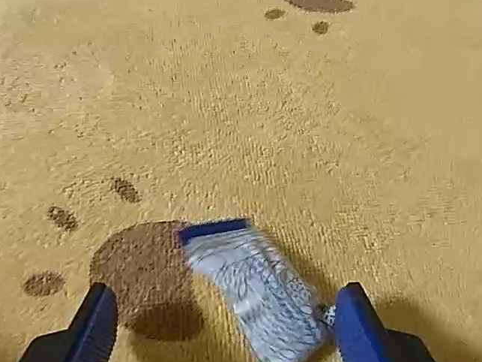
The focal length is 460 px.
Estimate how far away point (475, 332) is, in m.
0.127
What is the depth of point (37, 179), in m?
0.164
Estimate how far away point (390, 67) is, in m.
0.214
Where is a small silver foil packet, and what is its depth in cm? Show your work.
Pixel: (279, 309)
Endpoints: (231, 307), (291, 266)
Apparent size = √((291 − 231)² + (307 − 266)²) = 73 px
True size ≈ 2.2 cm
Depth = focal length × true size ÷ apparent size = 460 × 2.2 ÷ 73 = 13.9 cm
